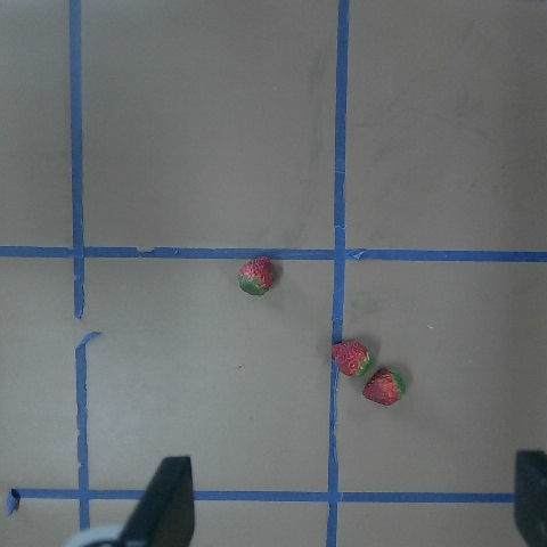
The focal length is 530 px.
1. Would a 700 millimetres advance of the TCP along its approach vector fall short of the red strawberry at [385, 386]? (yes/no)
No
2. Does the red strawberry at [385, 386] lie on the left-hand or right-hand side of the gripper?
right
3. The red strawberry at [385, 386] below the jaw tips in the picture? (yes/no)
No
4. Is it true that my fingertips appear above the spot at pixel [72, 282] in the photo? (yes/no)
No
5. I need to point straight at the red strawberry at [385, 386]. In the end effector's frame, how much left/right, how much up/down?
53 millimetres right and 76 millimetres down
